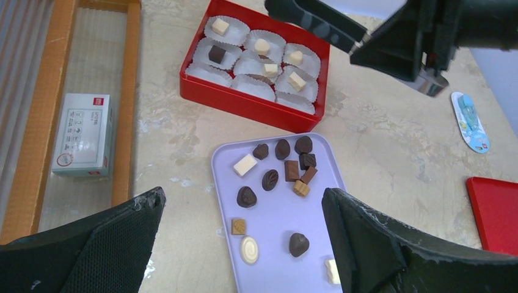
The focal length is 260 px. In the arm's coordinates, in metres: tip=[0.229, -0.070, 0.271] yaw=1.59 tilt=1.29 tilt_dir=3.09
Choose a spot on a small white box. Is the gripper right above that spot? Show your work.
Small white box: at (82, 134)
Spot straight below the gripper: (211, 243)
Gap right in the picture ≈ -0.182 m
Gap up in the picture ≈ 0.122 m
Picture right, in the arm's axes = (cos(yaw), sin(yaw)) = (cos(1.59), sin(1.59)) = (-0.019, 1.000)
Picture up, in the arm's axes = (-sin(yaw), cos(yaw)) = (-1.000, -0.019)
Move = gap right · picture right + gap up · picture up = -0.182 · (-0.019, 1.000) + 0.122 · (-1.000, -0.019) = (-0.119, -0.184) m
New position = tip + move = (0.229, -0.070) + (-0.119, -0.184) = (0.110, -0.254) m
Distance to move = √((-0.119)² + (-0.184)²) = 0.219 m
Lined up (within 0.02 m)? 0.219 ≥ 0.02, so no
